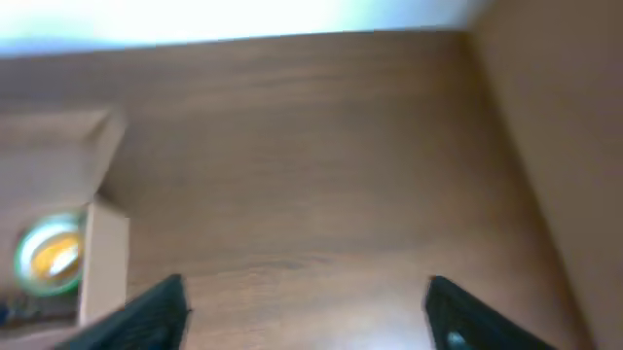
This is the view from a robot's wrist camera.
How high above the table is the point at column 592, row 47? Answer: It's 0.181 m up.
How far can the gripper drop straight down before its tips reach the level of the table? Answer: The drop is 0.376 m.
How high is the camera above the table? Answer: It's 0.477 m up.
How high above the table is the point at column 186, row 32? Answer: Its height is 0.019 m.
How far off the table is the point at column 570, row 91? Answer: Its height is 0.129 m.
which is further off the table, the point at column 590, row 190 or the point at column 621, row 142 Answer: The point at column 621, row 142 is higher.
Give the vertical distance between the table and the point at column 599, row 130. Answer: It's 0.138 m up.
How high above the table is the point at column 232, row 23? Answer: Its height is 0.036 m.
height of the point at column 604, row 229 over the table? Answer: Its height is 0.081 m.
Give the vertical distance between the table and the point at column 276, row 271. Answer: Its height is 0.000 m.
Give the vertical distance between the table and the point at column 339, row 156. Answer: Its height is 0.000 m.
